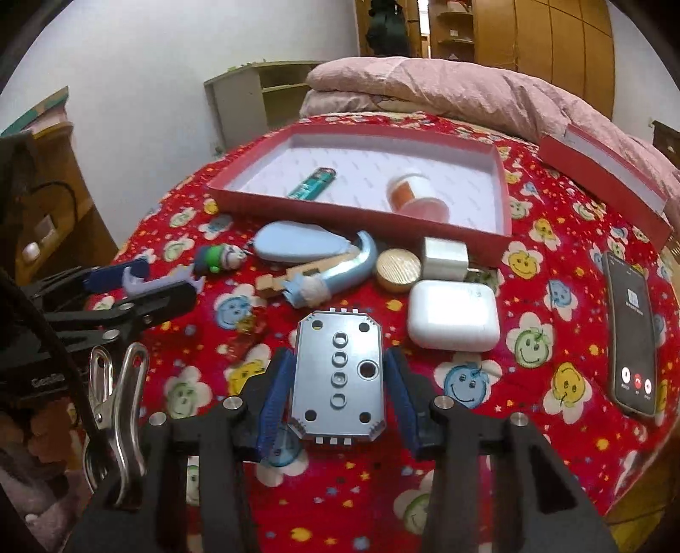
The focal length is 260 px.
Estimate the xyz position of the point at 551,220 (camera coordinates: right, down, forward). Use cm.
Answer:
(21.7, -6.8, 19.7)

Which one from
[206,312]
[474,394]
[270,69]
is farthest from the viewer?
[270,69]

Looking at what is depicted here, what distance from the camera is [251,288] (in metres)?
0.19

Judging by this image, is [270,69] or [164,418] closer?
[164,418]

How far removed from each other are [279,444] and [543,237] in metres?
0.26

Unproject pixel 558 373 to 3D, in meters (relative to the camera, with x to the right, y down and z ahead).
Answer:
(0.133, 0.053, 0.112)

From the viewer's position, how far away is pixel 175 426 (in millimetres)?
63

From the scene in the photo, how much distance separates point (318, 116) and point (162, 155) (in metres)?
1.02

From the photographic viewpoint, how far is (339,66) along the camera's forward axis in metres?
0.66

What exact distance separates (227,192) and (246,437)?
0.23m

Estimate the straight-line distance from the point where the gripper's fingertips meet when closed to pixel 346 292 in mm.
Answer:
55

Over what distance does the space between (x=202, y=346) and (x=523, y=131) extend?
0.84 m

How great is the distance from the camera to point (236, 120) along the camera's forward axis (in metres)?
1.22

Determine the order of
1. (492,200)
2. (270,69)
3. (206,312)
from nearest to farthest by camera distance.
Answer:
(206,312) < (492,200) < (270,69)

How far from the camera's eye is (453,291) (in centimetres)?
13.7

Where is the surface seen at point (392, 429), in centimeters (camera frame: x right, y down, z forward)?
(2.7, 7.4, 11.9)

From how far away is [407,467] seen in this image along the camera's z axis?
0.340 ft

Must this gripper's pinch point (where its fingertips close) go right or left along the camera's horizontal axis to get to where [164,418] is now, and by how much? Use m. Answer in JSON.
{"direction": "left", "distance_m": 0.056}

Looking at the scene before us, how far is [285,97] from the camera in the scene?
1.37 meters

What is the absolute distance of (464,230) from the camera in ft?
0.51

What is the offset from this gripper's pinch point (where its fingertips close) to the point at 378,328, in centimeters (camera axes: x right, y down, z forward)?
(1.8, -1.5, 0.1)

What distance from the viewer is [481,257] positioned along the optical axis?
0.17 m

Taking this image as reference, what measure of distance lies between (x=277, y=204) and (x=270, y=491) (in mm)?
206

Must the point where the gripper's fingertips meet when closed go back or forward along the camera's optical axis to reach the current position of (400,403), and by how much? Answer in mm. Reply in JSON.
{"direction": "back", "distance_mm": 45}

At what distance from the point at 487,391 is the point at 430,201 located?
126 mm

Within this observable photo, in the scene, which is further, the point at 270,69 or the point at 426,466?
the point at 270,69

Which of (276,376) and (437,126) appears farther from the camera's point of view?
(437,126)
